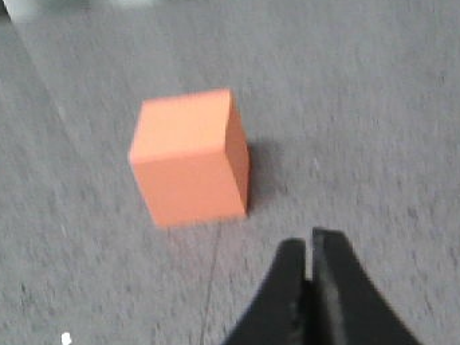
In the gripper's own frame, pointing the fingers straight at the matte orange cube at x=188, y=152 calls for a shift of 74 mm left and 97 mm down.
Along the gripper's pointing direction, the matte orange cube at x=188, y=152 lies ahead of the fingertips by 266 mm.
